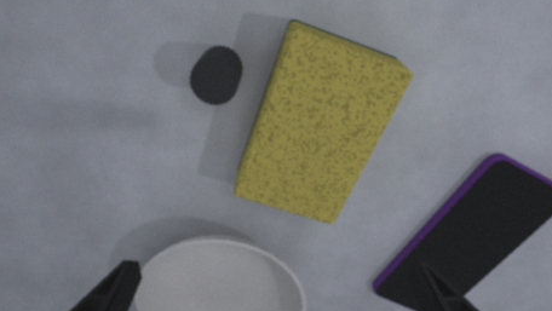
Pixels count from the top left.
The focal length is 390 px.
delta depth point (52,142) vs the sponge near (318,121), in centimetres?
4.5

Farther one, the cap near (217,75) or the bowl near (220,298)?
bowl

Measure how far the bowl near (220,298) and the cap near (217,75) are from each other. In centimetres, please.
19.9

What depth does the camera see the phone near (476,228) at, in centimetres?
27.9

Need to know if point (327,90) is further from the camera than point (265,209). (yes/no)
No

